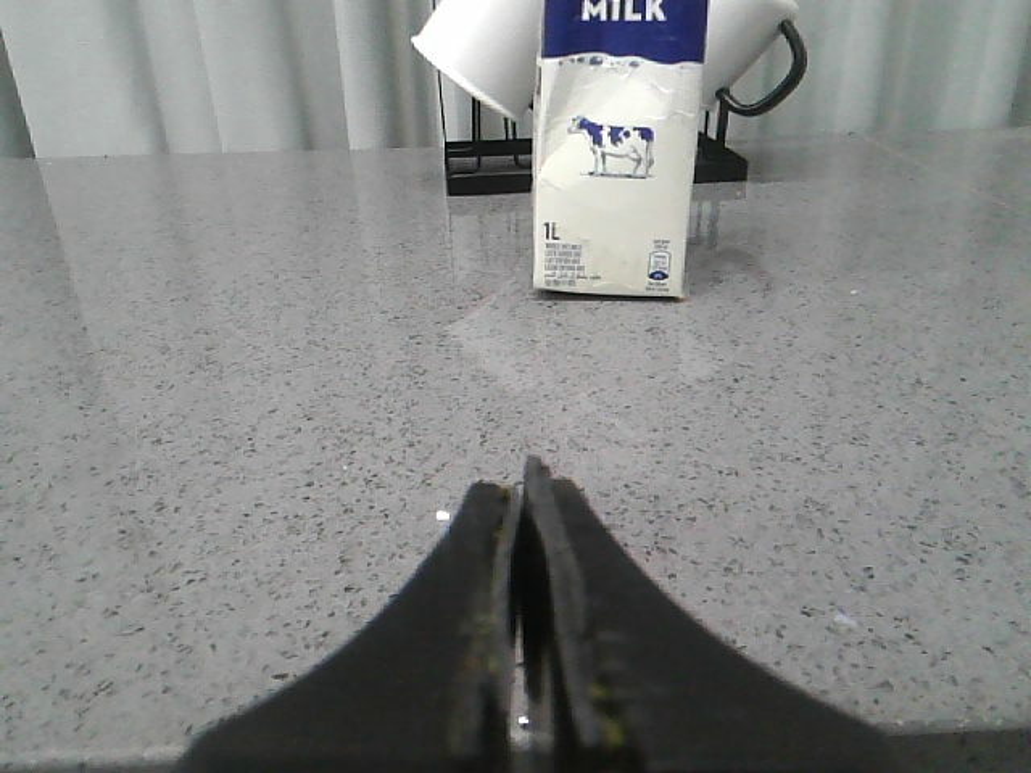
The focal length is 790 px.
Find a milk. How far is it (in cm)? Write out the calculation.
Location: (621, 60)
Edge pixels: (535, 139), (695, 150)
Span in the image = sqrt((695 - 535)^2 + (150 - 139)^2) = 160 px
True span: about 7.2 cm
Depth = focal length * true span / span in the image = 790 * 7.2 / 160 = 35.5 cm
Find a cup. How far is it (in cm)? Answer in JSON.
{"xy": [480, 41], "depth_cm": 50.5}
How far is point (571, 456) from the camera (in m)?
0.271
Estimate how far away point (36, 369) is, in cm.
34.2
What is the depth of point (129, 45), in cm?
70.0
